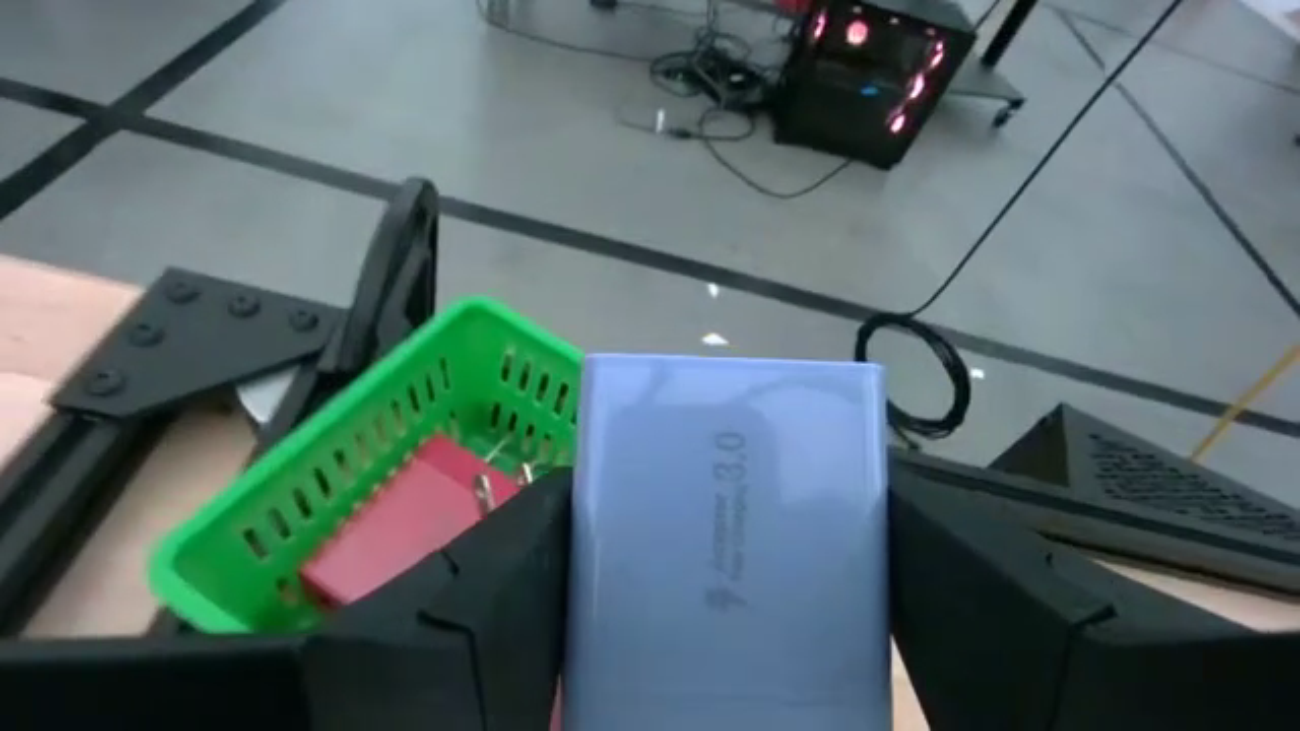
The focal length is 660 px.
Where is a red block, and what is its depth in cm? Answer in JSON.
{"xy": [397, 526], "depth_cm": 18.2}
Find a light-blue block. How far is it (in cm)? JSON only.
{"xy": [730, 510], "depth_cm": 9.0}
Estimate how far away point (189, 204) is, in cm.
147.0
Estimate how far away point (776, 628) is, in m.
0.087
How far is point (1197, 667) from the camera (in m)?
0.046
